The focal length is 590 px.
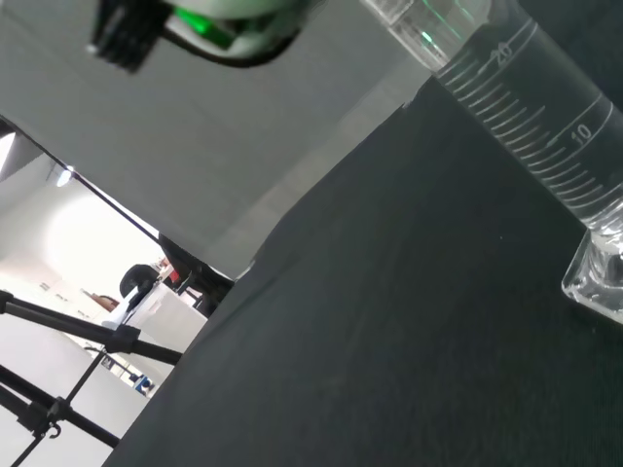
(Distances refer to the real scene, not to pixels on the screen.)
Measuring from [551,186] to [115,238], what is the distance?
7422 millimetres

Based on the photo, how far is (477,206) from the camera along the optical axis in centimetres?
31.4

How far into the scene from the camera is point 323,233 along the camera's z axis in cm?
60.9

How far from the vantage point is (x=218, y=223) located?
4.474 feet

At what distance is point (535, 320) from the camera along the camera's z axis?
0.20 metres

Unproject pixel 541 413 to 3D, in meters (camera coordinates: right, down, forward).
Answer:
(0.062, 0.049, 0.163)

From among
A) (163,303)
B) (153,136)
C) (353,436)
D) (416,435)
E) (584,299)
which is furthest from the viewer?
(163,303)

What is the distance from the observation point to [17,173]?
6.99m

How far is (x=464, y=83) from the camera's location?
15.2 centimetres

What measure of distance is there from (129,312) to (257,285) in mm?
2397

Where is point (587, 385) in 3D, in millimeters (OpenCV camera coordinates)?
(72, 40, 157)

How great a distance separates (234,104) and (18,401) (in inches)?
26.23

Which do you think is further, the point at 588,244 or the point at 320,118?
the point at 320,118

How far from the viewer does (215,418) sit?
43.2 cm

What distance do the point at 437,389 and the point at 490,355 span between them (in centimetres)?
2.4

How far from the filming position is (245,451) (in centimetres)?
33.0

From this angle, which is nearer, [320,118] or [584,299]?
[584,299]

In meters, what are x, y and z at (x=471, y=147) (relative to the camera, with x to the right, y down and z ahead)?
(0.106, -0.059, 0.402)

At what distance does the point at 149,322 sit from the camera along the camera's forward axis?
109.81 inches

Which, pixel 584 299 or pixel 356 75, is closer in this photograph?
pixel 584 299

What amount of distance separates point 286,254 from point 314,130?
0.54 metres

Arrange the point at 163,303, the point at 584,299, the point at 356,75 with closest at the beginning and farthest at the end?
the point at 584,299 < the point at 356,75 < the point at 163,303
